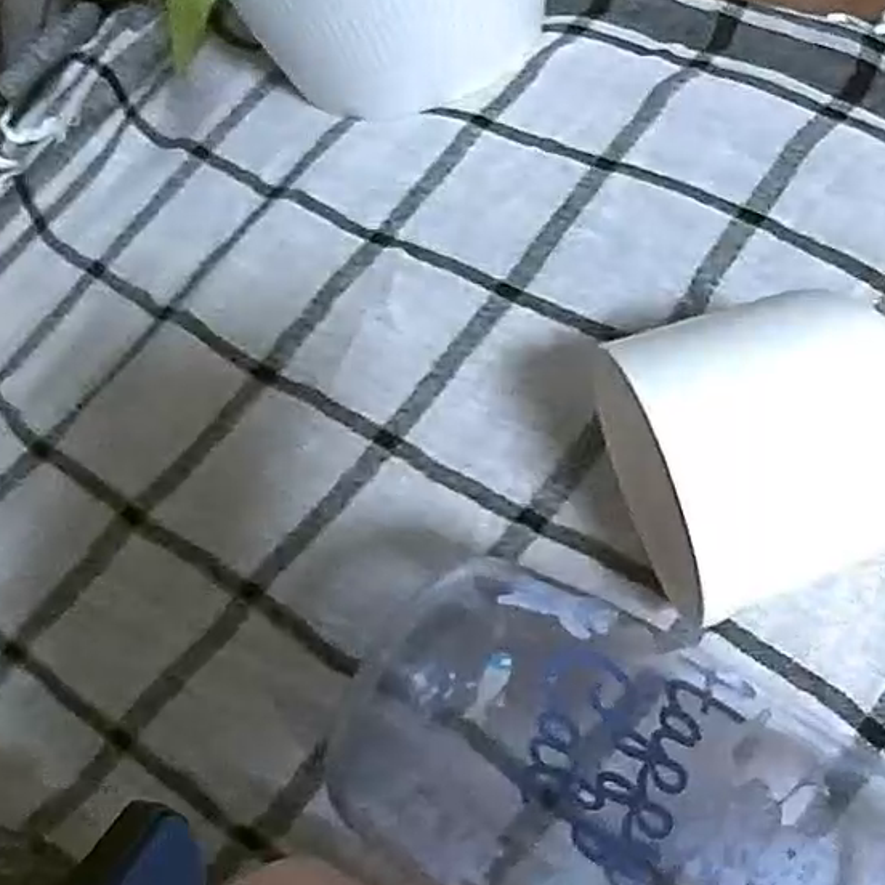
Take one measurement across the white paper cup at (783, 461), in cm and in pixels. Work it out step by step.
Actual size ≈ 6.0 cm
Edge pixels: (729, 310), (823, 574)
Size in pixels = √((823 − 729)² + (574 − 310)²) = 280 px
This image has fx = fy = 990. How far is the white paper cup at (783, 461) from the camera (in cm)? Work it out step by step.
Distance = focal length × actual size / size in pixels = 990 × 6.0 / 280 = 21.2 cm
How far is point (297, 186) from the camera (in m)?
0.333
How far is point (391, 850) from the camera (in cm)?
18.0
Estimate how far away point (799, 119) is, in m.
0.314
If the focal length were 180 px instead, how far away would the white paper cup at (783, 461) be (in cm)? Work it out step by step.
Distance = focal length × actual size / size in pixels = 180 × 6.0 / 280 = 3.9 cm
